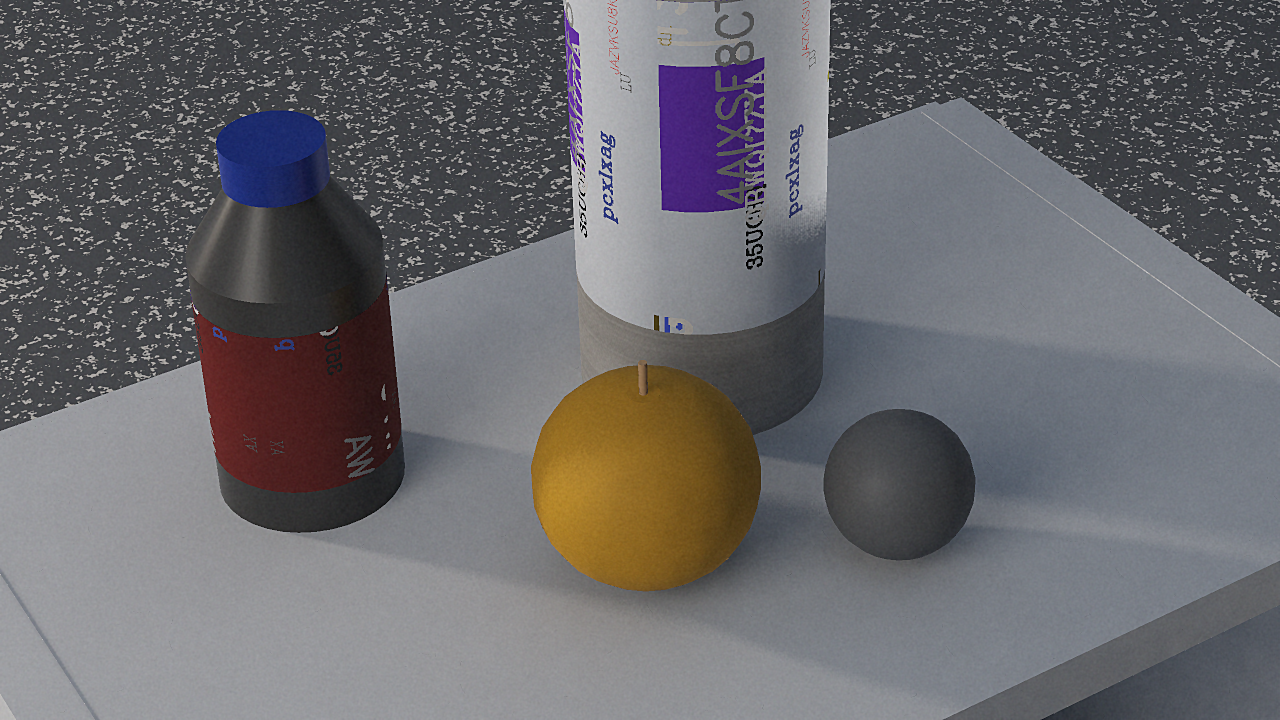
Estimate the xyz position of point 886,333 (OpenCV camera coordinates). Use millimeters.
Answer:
(79, -8, 849)

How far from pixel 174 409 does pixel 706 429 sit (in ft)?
0.63

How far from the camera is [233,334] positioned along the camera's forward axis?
73.7 cm

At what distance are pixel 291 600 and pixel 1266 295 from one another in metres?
1.32

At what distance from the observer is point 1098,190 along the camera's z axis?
6.762 feet

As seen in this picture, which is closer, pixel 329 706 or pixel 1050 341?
pixel 329 706

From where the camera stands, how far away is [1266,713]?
897 millimetres

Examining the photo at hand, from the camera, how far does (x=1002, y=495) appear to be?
2.563ft

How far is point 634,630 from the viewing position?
0.74 metres

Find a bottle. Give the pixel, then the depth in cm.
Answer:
(294, 333), 73.4 cm

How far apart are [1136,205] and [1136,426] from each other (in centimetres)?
126.5

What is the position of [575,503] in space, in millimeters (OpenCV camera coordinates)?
(-17, 39, 719)

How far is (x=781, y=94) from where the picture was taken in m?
0.74

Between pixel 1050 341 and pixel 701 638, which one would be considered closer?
pixel 701 638

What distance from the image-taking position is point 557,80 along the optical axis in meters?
2.22

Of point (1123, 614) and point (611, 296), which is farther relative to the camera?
point (611, 296)

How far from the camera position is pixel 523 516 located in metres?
0.78

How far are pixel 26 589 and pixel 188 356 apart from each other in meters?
1.17
